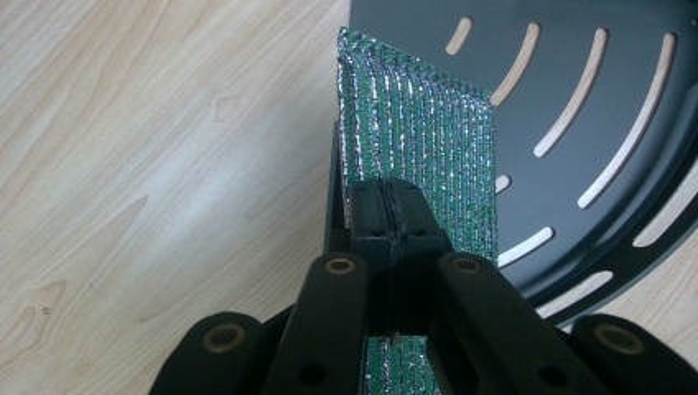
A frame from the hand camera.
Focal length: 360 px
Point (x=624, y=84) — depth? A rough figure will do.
8 in, roughly.
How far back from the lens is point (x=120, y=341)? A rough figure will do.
Approximately 9 in.
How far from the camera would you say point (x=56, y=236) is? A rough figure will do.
9 in from the camera.
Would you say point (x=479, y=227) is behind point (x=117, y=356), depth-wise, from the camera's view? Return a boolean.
false
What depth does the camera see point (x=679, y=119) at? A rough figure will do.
The camera is 8 in from point (x=679, y=119).
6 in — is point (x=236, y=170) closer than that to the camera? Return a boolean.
false
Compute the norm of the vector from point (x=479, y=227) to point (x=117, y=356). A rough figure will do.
Estimated: 9 in.
